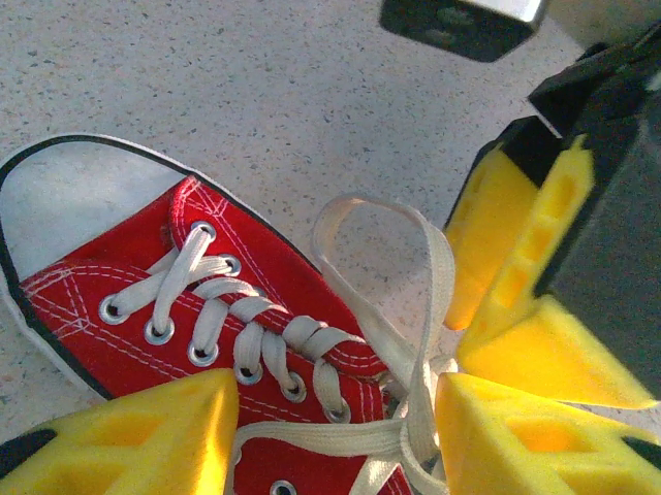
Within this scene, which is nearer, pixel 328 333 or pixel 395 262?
pixel 328 333

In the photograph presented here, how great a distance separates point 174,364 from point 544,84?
0.500 ft

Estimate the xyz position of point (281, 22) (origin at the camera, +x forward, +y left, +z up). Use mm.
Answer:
(290, 36, 164)

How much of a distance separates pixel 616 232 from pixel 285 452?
10.2 cm

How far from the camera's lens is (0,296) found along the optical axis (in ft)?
0.509

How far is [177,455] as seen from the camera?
6.2 centimetres

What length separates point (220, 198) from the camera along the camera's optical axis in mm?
164

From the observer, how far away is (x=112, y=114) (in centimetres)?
21.2

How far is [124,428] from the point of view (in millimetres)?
72

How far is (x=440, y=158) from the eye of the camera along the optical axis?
0.867ft

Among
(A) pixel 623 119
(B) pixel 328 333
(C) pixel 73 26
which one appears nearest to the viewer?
(A) pixel 623 119

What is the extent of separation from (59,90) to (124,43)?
5.2cm

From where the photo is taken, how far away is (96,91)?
0.217 m

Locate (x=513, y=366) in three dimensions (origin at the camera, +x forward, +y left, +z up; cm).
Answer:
(9.5, -4.4, -2.9)

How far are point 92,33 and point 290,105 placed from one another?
124 mm

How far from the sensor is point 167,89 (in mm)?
231

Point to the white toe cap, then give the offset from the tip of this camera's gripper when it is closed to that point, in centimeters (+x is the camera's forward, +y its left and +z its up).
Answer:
(73, 205), offset (4.3, 8.9, 4.8)

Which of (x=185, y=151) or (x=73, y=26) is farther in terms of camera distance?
(x=73, y=26)
